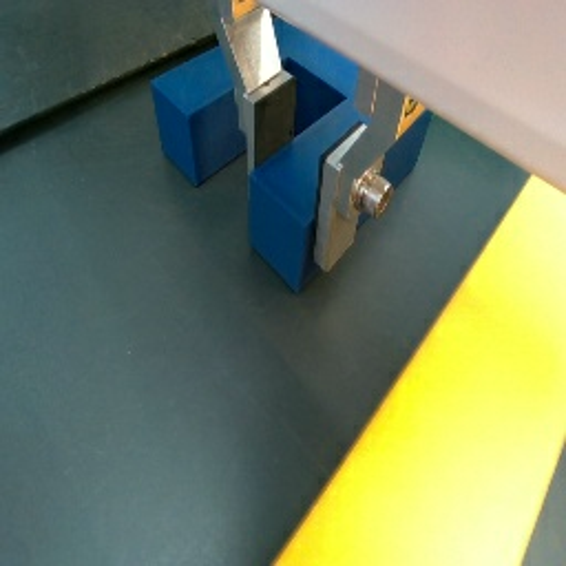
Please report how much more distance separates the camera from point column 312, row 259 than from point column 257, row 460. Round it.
Just about 3cm.

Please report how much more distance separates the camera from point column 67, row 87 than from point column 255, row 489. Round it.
Just about 8cm.

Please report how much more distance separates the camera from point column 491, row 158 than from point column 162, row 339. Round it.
Just about 7cm.

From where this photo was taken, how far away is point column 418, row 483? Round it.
8cm or so.

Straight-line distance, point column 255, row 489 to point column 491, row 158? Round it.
I'd say 20cm.

